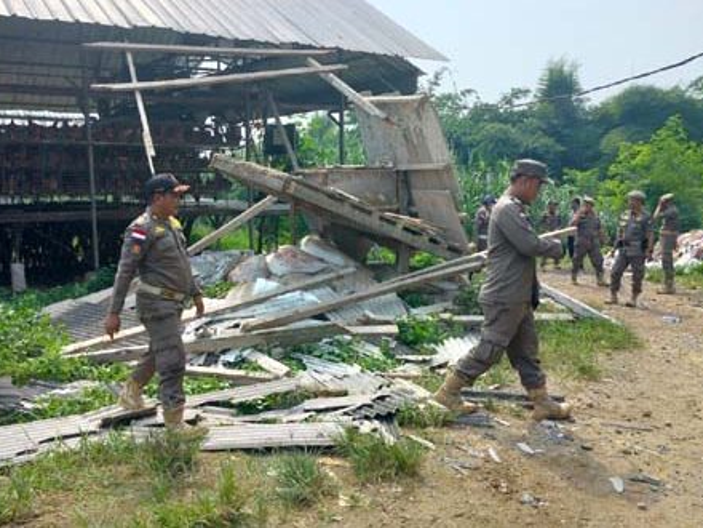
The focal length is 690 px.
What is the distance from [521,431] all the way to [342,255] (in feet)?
16.2

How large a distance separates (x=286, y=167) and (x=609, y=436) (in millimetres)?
11214

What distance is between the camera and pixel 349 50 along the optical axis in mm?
13339

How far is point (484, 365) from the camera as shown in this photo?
5365 mm

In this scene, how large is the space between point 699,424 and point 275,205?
921cm

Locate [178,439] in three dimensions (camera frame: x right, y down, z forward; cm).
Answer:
(-112, 113, 441)

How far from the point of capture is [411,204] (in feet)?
34.1

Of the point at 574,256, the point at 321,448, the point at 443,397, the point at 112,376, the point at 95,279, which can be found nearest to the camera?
the point at 321,448

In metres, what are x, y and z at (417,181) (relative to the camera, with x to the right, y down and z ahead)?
(0.96, -1.20, 10.19)

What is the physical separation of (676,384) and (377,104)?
539 cm

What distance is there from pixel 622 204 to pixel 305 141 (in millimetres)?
11502

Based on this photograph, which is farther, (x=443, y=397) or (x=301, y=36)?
(x=301, y=36)

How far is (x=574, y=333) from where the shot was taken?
8.79 meters

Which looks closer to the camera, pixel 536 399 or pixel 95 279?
pixel 536 399

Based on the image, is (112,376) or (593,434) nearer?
(593,434)

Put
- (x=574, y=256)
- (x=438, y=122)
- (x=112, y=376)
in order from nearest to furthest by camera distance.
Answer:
(x=112, y=376) → (x=438, y=122) → (x=574, y=256)

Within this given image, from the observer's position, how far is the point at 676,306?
12.1m

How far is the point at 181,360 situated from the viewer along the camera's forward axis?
4.90 metres

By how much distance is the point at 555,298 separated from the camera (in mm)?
10140

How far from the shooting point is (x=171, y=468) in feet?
13.9

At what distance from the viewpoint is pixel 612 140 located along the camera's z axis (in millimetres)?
39883

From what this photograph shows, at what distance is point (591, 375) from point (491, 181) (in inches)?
790

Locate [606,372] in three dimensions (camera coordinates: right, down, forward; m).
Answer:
(2.66, 1.13, 7.45)
